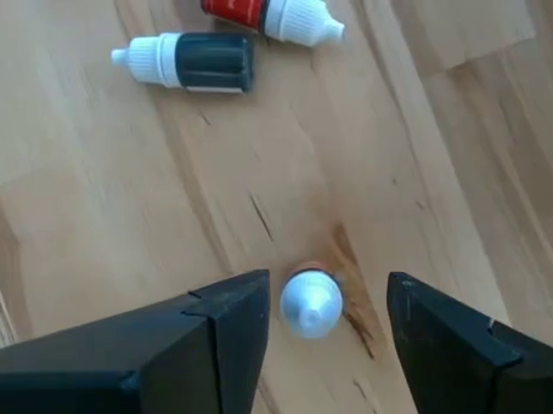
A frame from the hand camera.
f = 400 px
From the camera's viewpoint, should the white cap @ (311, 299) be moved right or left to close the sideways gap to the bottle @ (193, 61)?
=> left
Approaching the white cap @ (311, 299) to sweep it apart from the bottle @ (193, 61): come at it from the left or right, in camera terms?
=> left
